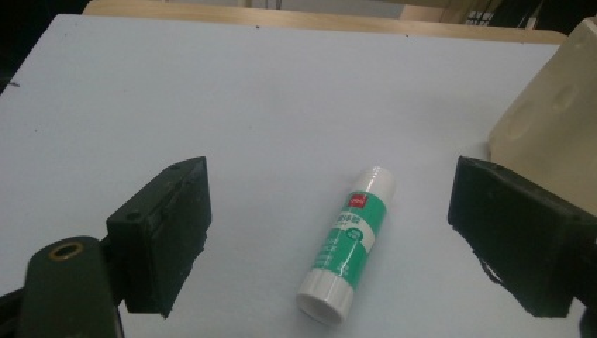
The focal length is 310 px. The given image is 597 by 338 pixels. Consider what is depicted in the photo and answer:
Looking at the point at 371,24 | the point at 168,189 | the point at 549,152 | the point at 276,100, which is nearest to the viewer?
the point at 168,189

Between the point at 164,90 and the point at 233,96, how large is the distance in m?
0.06

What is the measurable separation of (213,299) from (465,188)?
12.4 cm

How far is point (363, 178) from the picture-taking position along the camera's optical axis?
19.1cm

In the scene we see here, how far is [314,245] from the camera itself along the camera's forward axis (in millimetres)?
179

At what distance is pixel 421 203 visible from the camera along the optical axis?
0.21 metres

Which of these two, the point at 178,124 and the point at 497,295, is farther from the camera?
the point at 178,124

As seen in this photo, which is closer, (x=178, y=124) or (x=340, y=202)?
(x=340, y=202)

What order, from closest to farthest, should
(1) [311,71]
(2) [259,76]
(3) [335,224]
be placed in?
1. (3) [335,224]
2. (2) [259,76]
3. (1) [311,71]

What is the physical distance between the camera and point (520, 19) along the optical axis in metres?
1.33

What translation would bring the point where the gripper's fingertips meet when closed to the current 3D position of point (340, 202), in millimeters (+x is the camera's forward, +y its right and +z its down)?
(91, 18, 16)

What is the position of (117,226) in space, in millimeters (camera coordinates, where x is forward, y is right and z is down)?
(64, -38, 12)

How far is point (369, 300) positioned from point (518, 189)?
108 millimetres

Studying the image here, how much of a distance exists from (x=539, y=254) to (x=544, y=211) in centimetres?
1.0

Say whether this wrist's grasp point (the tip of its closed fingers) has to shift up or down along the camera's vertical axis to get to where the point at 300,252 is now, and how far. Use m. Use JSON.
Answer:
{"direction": "down", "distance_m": 0.042}

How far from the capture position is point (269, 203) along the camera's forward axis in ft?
0.64

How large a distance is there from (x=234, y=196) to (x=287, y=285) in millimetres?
64

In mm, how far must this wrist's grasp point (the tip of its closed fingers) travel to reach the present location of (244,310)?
82

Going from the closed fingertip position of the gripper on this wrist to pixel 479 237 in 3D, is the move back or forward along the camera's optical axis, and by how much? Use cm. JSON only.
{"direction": "back", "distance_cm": 2.2}

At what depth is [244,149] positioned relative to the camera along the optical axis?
0.725ft

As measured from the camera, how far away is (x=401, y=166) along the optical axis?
236 millimetres

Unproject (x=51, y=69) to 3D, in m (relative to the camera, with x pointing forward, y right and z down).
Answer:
(0.248, -0.202, -0.081)

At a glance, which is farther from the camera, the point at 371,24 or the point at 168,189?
the point at 371,24

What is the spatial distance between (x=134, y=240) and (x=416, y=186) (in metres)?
0.20

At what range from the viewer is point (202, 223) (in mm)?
90

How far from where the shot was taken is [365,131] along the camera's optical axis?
0.26m

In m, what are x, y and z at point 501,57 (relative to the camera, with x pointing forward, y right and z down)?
(0.413, 0.280, -0.152)
